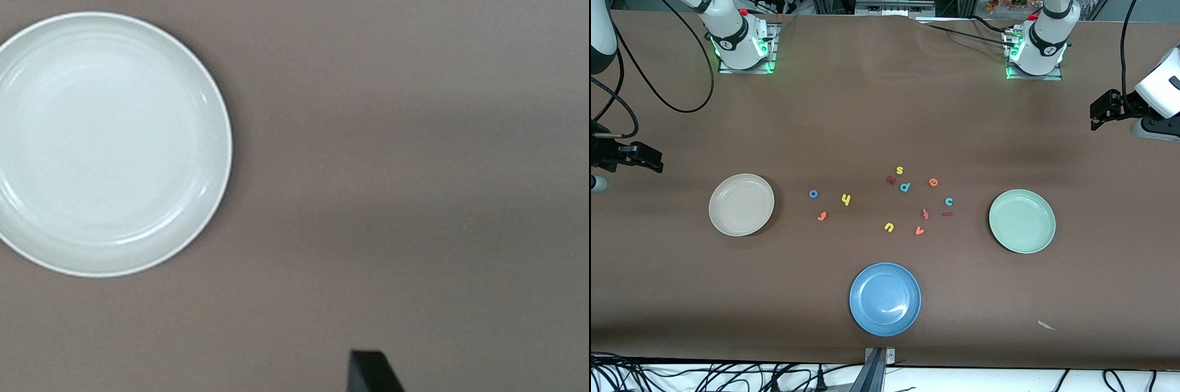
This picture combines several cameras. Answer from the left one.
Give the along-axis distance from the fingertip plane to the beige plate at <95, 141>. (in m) 0.364 meters
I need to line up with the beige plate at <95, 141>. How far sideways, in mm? 60 millimeters left
